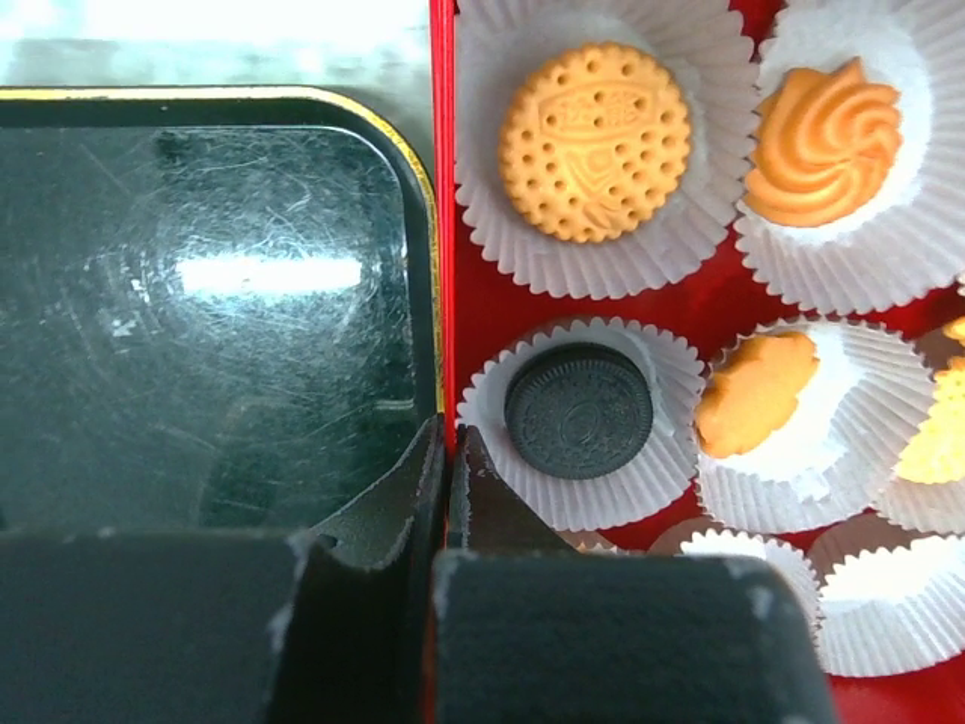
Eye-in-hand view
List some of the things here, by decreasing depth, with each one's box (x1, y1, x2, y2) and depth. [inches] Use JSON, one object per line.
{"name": "white paper baking cup", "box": [817, 535, 965, 677], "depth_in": 8.2}
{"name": "white paper baking cup", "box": [807, 513, 920, 585], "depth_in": 7.9}
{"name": "white paper baking cup", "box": [873, 478, 965, 534], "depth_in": 7.4}
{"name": "round yellow biscuit", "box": [896, 357, 965, 484], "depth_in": 7.0}
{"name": "white paper baking cup", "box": [457, 318, 704, 531], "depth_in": 7.0}
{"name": "black tray", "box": [0, 87, 442, 531], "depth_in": 6.9}
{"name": "white paper baking cup", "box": [698, 320, 933, 532], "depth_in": 6.8}
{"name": "swirl butter cookie", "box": [695, 332, 819, 459], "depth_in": 6.6}
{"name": "black chocolate sandwich cookie", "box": [504, 342, 653, 480], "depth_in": 6.5}
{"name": "round yellow biscuit", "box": [942, 317, 965, 342], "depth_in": 6.3}
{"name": "white paper baking cup", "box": [736, 0, 965, 312], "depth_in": 6.0}
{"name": "swirl butter cookie", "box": [745, 59, 902, 228], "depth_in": 5.6}
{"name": "round yellow biscuit", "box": [498, 44, 691, 243], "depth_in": 5.4}
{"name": "white paper baking cup", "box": [455, 0, 757, 299], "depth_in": 5.3}

